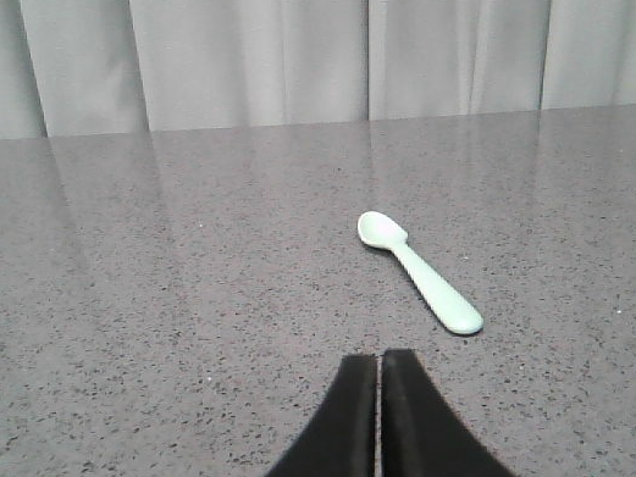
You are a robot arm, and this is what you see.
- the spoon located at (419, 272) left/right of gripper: right
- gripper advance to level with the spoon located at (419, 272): 9 inches
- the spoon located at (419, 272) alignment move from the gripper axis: right: 1 inch; down: 3 inches
